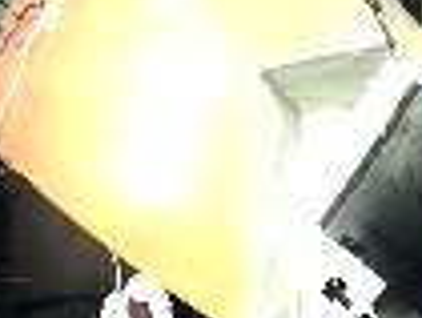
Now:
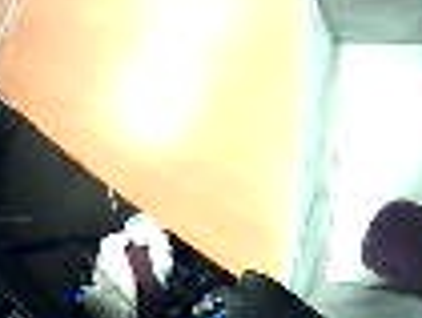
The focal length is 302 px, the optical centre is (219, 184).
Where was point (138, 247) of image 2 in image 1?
[139, 303]
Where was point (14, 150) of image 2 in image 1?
[16, 215]
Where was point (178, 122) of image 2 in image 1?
[167, 188]
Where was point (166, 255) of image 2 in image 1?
[166, 312]
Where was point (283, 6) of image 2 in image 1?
[252, 81]
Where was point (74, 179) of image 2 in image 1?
[75, 241]
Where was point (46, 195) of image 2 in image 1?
[48, 254]
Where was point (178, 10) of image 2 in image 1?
[165, 87]
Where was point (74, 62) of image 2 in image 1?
[75, 132]
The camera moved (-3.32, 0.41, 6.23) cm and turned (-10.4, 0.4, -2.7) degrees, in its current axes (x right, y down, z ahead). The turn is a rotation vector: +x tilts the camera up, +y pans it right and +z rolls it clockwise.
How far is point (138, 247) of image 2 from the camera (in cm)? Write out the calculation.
Same point in image 1: (139, 303)
Lens distortion: too large to triangulate
Estimated depth ≈ 118.9 cm
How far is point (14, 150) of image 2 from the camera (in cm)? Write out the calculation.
Same point in image 1: (16, 215)
Lens distortion: too large to triangulate
Estimated depth ≈ 277.7 cm
